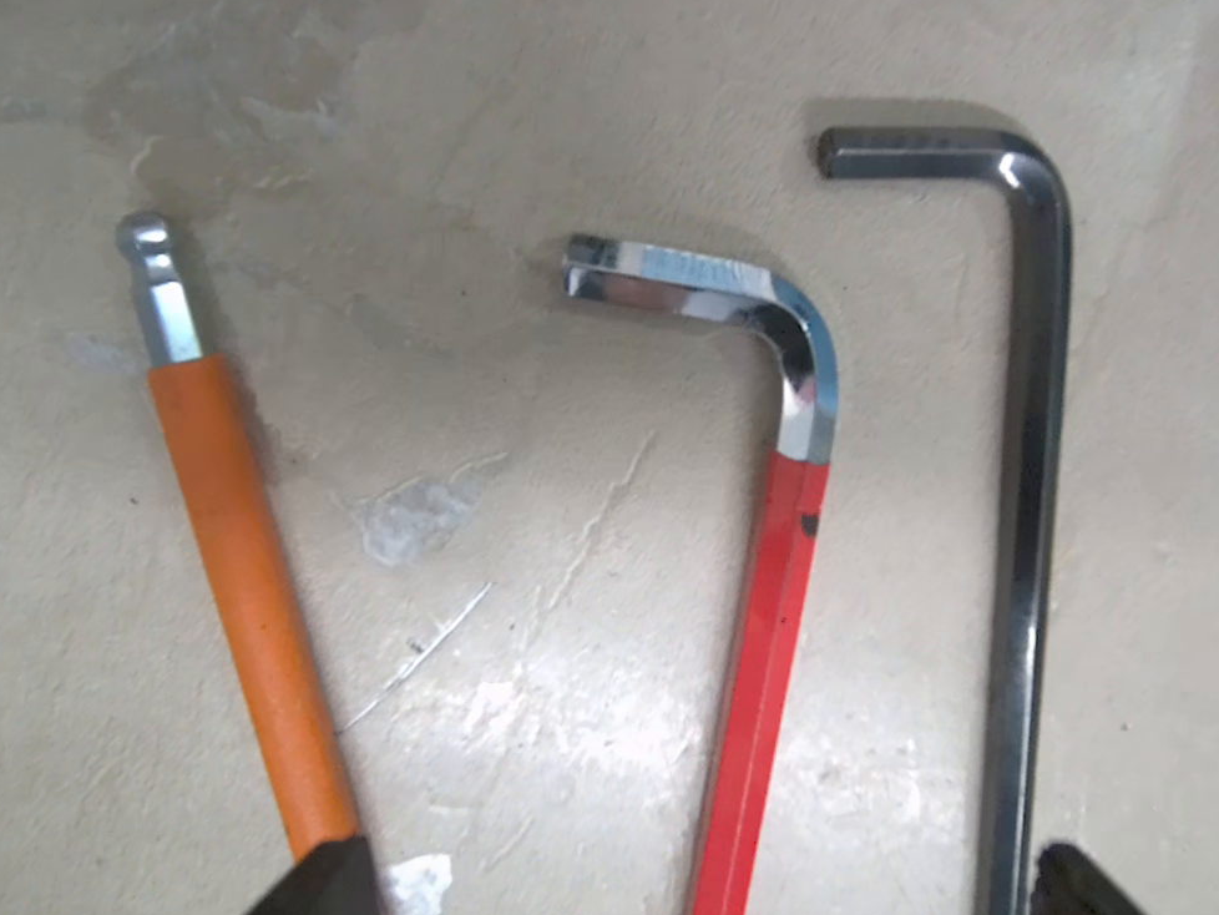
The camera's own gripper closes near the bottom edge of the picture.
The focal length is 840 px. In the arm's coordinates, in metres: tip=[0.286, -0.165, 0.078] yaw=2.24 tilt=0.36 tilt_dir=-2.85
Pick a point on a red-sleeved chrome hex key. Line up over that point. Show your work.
Red-sleeved chrome hex key: at (768, 627)
Spot straight below the gripper: (640, 658)
Error right in the picture ≈ 0.022 m
Error up in the picture ≈ 0.008 m
Picture right, in the arm's axes = (cos(yaw), sin(yaw)) = (cos(2.24), sin(2.24)) = (-0.620, 0.784)
Picture up, in the arm's axes = (-sin(yaw), cos(yaw)) = (-0.784, -0.620)
Move = error right × picture right + error up × picture up = 0.022 × (-0.620, 0.784) + 0.008 × (-0.784, -0.620) = (-0.020, 0.012) m
Target = tip + move = (0.286, -0.165) + (-0.020, 0.012) = (0.266, -0.153) m
Distance to move = √((-0.020)² + 0.012²) = 0.023 m
Already lined up (within 0.02 m)? 0.023 ≥ 0.02, so no
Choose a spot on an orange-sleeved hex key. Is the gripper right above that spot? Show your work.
Orange-sleeved hex key: at (244, 575)
Spot straight below the gripper: (640, 658)
Error right in the picture ≈ -0.066 m
Error up in the picture ≈ 0.020 m
Picture right, in the arm's axes = (cos(yaw), sin(yaw)) = (cos(2.24), sin(2.24)) = (-0.620, 0.784)
Picture up, in the arm's axes = (-sin(yaw), cos(yaw)) = (-0.784, -0.620)
Move = error right × picture right + error up × picture up = -0.066 × (-0.620, 0.784) + 0.020 × (-0.784, -0.620) = (0.025, -0.064) m
Target = tip + move = (0.286, -0.165) + (0.025, -0.064) = (0.311, -0.229) m
Distance to move = √(0.025² + (-0.064)²) = 0.069 m
Lined up (within 0.02 m)? 0.069 ≥ 0.02, so no
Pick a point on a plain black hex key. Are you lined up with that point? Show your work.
Plain black hex key: at (1030, 537)
Spot straight below the gripper: (640, 658)
Error right in the picture ≈ 0.075 m
Error up in the picture ≈ 0.020 m
Picture right, in the arm's axes = (cos(yaw), sin(yaw)) = (cos(2.24), sin(2.24)) = (-0.620, 0.784)
Picture up, in the arm's axes = (-sin(yaw), cos(yaw)) = (-0.784, -0.620)
Move = error right × picture right + error up × picture up = 0.075 × (-0.620, 0.784) + 0.020 × (-0.784, -0.620) = (-0.062, 0.046) m
Target = tip + move = (0.286, -0.165) + (-0.062, 0.046) = (0.224, -0.119) m
Distance to move = √((-0.062)² + 0.046²) = 0.077 m
Lined up (within 0.02 m)? 0.077 ≥ 0.02, so no
